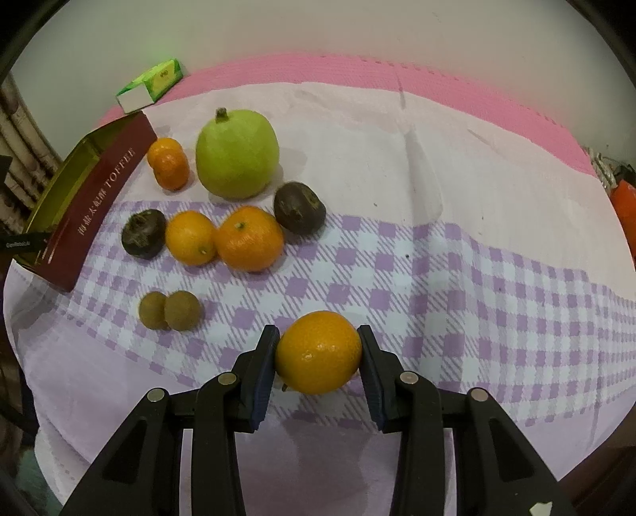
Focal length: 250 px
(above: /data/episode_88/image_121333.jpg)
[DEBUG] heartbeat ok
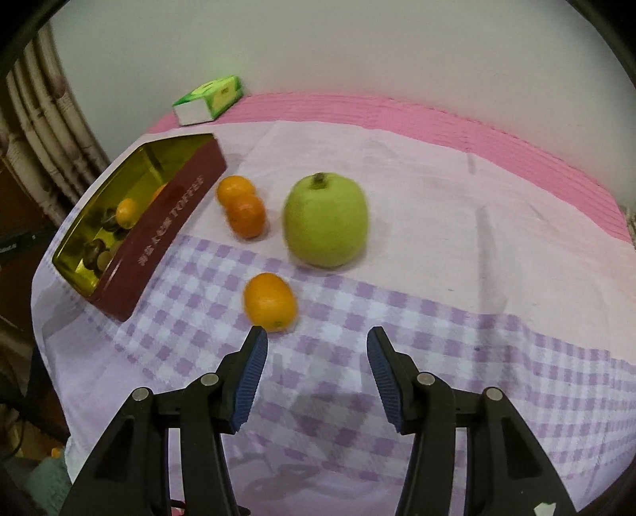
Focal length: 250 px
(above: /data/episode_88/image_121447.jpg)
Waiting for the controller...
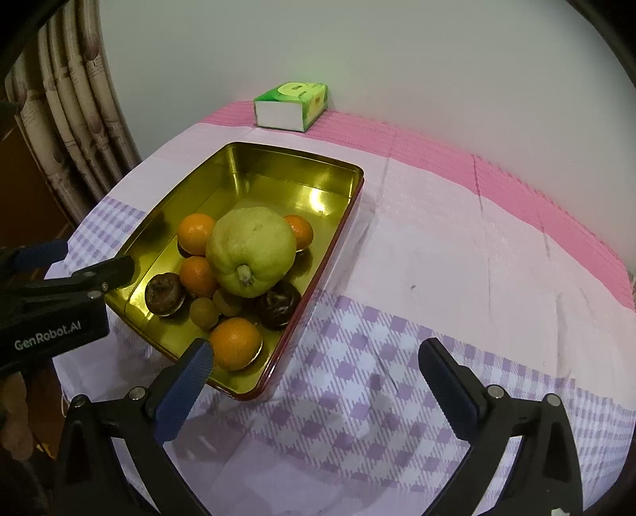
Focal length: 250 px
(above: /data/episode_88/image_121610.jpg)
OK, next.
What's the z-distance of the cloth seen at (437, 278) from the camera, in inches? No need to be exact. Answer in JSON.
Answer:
{"value_in": 9}
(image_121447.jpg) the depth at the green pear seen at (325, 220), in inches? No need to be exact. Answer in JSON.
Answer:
{"value_in": 6}
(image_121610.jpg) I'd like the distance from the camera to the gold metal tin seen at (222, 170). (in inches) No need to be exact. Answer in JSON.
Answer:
{"value_in": 11}
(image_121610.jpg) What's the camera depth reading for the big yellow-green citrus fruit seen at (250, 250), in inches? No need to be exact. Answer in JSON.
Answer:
{"value_in": 5}
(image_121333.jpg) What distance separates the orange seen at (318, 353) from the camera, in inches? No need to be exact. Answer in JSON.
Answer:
{"value_in": 4}
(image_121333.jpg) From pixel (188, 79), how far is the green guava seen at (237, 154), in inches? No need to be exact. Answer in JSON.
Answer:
{"value_in": 18}
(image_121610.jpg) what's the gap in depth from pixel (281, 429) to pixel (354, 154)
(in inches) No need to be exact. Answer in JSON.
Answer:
{"value_in": 7}
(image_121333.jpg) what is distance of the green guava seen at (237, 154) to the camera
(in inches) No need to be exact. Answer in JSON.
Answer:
{"value_in": 5}
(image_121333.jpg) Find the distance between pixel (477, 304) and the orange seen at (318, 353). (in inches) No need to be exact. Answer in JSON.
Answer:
{"value_in": 4}
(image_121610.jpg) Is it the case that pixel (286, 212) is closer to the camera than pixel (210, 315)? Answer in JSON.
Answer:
{"value": false}
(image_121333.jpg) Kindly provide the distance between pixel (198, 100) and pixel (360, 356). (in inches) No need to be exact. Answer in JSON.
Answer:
{"value_in": 16}
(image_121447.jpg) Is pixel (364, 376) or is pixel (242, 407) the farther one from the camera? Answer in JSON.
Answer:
{"value": "pixel (364, 376)"}
